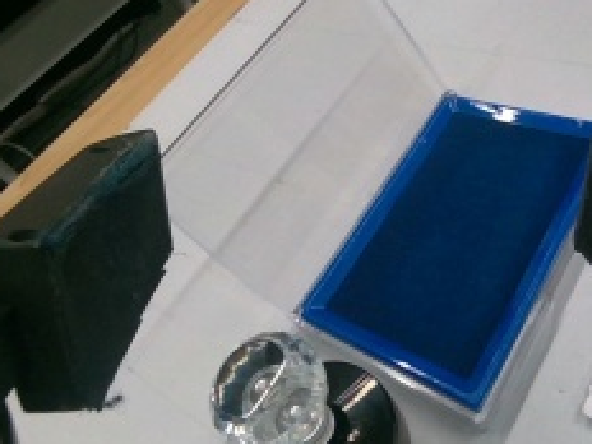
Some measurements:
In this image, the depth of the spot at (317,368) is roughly 6.3 inches.
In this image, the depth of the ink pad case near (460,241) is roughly 8.6 inches.
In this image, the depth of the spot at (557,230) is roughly 8.0 inches.
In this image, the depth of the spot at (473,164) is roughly 9.4 inches.
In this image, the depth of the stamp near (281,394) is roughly 6.1 inches.
